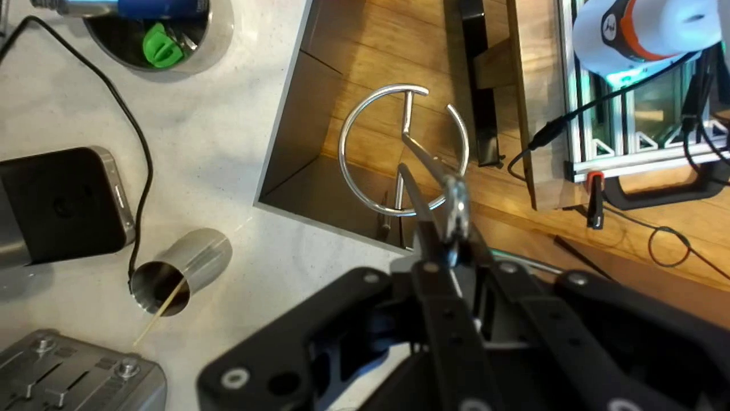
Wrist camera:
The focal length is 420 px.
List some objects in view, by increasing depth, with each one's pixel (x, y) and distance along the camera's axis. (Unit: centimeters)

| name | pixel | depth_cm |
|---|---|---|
| metal cup | [205, 39] | 53.8 |
| green plastic clip | [160, 50] | 58.7 |
| white robot | [623, 42] | 60.4 |
| metal cup | [202, 255] | 62.2 |
| black electronic device | [57, 206] | 67.6 |
| silver toaster | [44, 370] | 68.9 |
| black cable | [702, 80] | 70.4 |
| black cable | [553, 129] | 76.6 |
| black clamp | [595, 180] | 78.3 |

